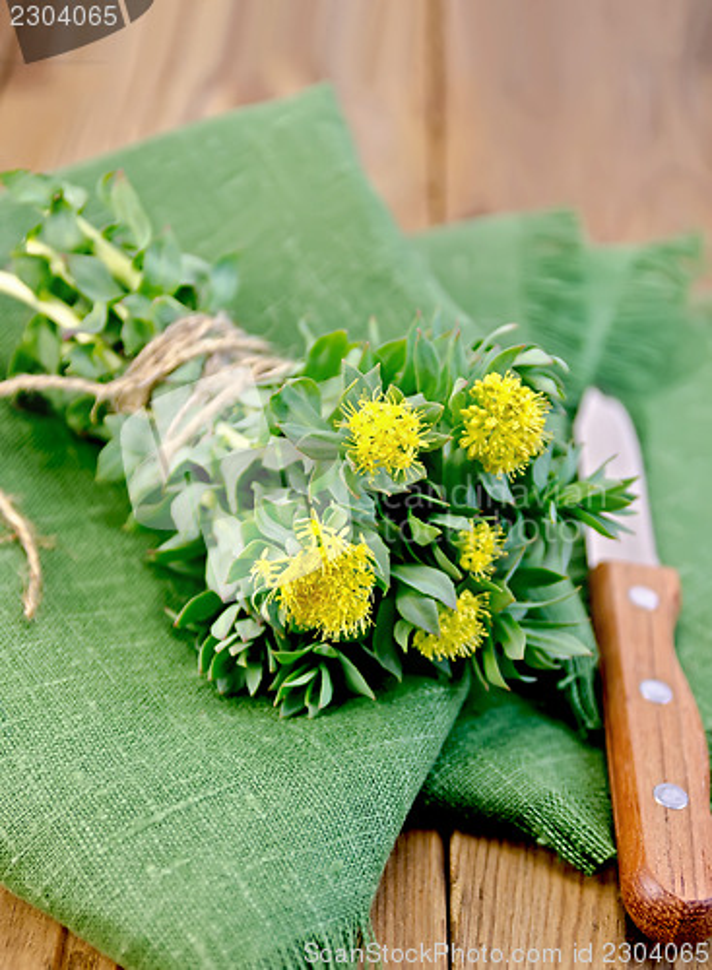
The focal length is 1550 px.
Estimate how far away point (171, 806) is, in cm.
35.3
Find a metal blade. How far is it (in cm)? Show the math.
Pixel: (619, 464)
Edge pixels: (598, 390), (633, 561)
Size in the image = sqrt((633 - 598)**2 + (561 - 390)**2) = 175 px
Actual size ~ 5.3 cm
Distance from the camera = focal length * actual size / size in the image = 1550 * 5.3 / 175 = 46.9 cm
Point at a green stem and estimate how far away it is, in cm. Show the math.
Pixel: (111, 257)
Edge pixels: (78, 218), (138, 286)
Size in the image = sqrt((138 - 78)**2 + (286 - 218)**2) = 91 px
Actual size ~ 2.4 cm
Distance from the camera = focal length * actual size / size in the image = 1550 * 2.4 / 91 = 40.9 cm
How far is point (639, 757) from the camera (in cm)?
38.4
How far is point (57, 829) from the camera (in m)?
0.348
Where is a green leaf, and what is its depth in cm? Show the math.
Pixel: (387, 639)
Edge pixels: (383, 600), (394, 676)
Size in the image = sqrt((394 - 383)**2 + (676 - 600)**2) = 77 px
Actual size ~ 1.8 cm
Distance from the camera = focal length * actual size / size in the image = 1550 * 1.8 / 77 = 36.2 cm
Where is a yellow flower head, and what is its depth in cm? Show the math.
Pixel: (323, 582)
Edge pixels: (262, 557), (367, 625)
Size in the image = sqrt((367 - 262)**2 + (625 - 557)**2) = 125 px
Actual size ~ 2.8 cm
Distance from the camera = focal length * actual size / size in the image = 1550 * 2.8 / 125 = 34.7 cm
